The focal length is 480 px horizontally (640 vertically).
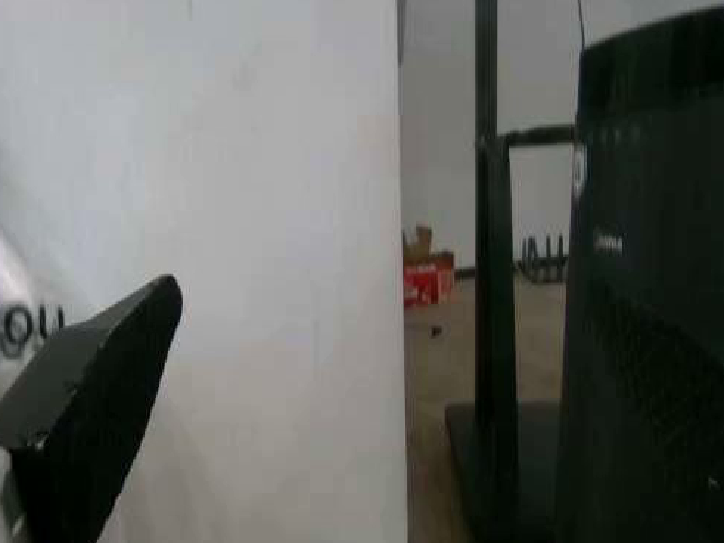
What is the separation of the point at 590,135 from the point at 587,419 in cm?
22.7

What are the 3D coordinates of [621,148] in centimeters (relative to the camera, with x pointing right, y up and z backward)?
(24.9, 8.9, -47.9)

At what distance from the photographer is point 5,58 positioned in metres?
0.46

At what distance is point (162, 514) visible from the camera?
1.826ft

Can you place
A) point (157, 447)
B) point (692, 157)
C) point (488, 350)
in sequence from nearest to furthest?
point (692, 157)
point (157, 447)
point (488, 350)

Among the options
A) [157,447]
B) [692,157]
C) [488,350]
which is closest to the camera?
[692,157]

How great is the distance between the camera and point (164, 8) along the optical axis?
0.51 meters

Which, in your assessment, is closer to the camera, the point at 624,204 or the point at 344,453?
the point at 624,204

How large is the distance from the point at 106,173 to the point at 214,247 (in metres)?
0.13

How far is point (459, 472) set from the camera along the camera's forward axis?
101.6 centimetres

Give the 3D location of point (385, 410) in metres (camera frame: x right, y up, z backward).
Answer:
(0.030, -0.139, -0.639)

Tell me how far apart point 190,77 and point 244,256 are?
0.16 m

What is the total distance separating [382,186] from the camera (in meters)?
0.61

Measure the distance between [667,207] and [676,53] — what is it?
0.10 m

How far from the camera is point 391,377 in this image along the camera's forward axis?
637mm

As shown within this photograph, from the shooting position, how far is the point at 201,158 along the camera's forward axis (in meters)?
0.53

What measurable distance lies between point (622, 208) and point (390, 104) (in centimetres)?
27.1

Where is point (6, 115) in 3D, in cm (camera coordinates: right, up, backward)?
(-36.7, 12.1, -46.8)

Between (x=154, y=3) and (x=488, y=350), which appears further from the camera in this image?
(x=488, y=350)

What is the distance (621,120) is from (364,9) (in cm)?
29.2

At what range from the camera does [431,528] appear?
37.68 inches

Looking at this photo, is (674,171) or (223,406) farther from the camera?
(223,406)

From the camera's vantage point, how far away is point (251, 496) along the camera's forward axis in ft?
1.94
